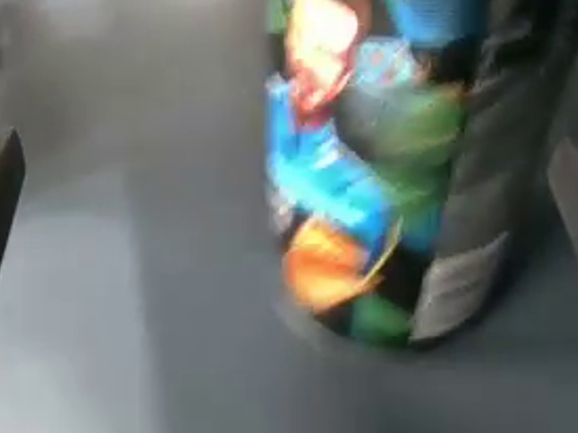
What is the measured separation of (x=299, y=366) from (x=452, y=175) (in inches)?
3.76

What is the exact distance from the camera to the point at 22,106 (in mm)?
313

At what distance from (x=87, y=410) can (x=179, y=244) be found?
0.07m

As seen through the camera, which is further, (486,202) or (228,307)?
(228,307)

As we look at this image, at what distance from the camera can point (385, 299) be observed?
0.19m

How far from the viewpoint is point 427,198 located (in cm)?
15.8

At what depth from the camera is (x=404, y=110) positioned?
14.2 cm

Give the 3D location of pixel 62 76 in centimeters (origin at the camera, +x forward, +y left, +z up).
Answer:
(32.9, 11.2, 6.9)

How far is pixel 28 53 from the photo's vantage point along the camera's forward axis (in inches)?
13.62

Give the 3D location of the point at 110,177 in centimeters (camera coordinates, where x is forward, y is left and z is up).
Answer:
(27.6, 7.3, 1.6)

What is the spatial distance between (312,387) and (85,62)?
0.21 m

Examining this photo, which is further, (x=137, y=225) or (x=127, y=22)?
(x=127, y=22)

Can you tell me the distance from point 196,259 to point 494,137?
13.3 centimetres

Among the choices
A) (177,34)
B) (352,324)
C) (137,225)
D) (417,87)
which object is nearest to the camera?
(417,87)

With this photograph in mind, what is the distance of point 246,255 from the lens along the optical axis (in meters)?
0.25

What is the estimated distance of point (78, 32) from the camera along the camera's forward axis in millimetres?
356

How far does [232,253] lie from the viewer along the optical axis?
0.826ft

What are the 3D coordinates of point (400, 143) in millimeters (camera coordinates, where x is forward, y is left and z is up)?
(148, -24, 16)

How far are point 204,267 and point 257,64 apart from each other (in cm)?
12.1

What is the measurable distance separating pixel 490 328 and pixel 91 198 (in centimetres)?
15.5

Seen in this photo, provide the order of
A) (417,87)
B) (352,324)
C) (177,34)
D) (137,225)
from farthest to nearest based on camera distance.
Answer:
(177,34)
(137,225)
(352,324)
(417,87)

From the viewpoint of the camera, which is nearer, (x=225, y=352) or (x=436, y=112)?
(x=436, y=112)

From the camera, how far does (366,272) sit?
181 millimetres
